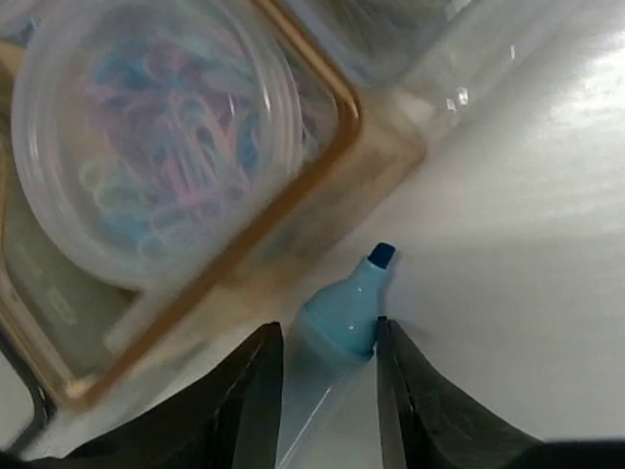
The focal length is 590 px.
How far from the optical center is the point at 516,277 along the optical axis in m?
0.140

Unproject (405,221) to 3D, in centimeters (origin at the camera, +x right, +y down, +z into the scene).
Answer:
(2.4, -0.3, 15.0)

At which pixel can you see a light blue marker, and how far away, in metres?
(345, 310), 0.143 metres

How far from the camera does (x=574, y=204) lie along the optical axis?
13.4 centimetres

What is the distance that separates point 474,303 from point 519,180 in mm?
32

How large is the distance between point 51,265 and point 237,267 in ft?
0.145

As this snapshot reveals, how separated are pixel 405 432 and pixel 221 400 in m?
0.030

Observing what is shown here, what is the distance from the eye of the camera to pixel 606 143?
0.430 feet

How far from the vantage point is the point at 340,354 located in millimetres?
144

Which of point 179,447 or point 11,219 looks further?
point 11,219

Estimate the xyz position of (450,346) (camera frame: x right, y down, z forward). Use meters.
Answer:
(0.035, 0.029, 0.147)

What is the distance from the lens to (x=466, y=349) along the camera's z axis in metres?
0.146

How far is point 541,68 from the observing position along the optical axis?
13.6 centimetres

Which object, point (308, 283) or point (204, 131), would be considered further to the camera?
point (308, 283)

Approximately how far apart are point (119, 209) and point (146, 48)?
0.100ft

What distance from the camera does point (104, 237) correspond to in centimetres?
11.8

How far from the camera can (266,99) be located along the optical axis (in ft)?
0.331

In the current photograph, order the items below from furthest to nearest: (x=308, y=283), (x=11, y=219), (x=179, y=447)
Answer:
1. (x=308, y=283)
2. (x=11, y=219)
3. (x=179, y=447)
